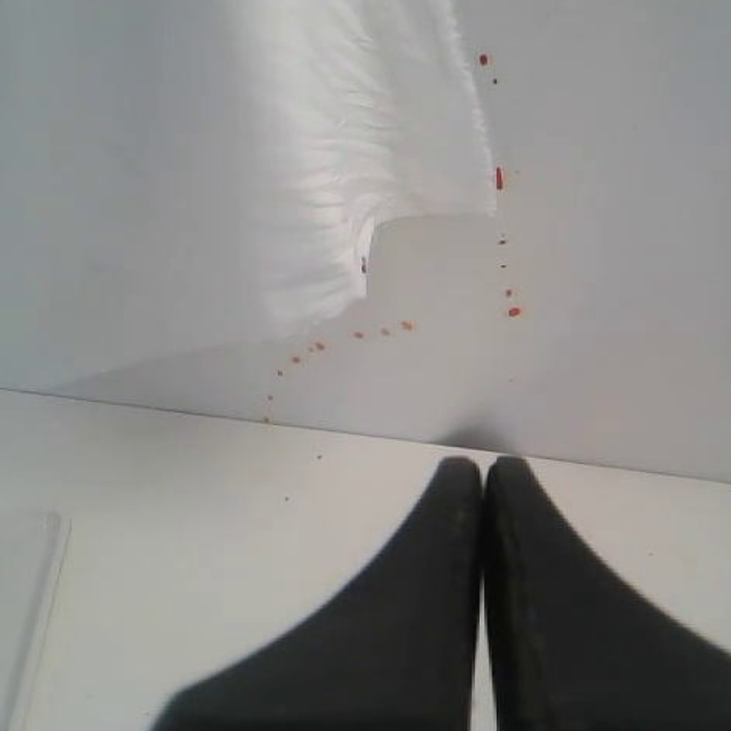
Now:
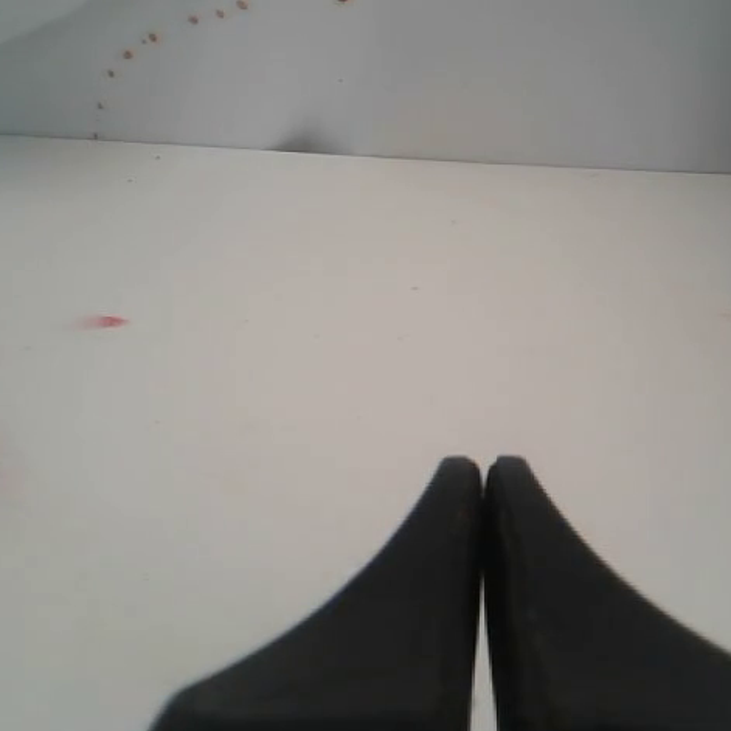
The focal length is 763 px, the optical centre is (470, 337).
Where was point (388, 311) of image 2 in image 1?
out of view
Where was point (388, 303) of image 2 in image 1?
out of view
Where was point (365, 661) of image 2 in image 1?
on the gripper
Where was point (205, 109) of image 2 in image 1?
[368, 406]
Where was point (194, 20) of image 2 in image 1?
[360, 336]
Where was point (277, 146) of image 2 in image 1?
[437, 440]
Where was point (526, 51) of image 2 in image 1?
[719, 375]
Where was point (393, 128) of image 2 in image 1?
[562, 434]
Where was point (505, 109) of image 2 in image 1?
[692, 426]
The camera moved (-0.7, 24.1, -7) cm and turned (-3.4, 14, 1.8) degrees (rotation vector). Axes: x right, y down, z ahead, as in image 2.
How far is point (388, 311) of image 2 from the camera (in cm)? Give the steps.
Match in image 1: out of view, so can't triangulate
Depth by eye ~ 48.0 cm
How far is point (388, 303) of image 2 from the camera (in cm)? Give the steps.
Match in image 1: out of view, so can't triangulate
Depth by eye ~ 48.9 cm
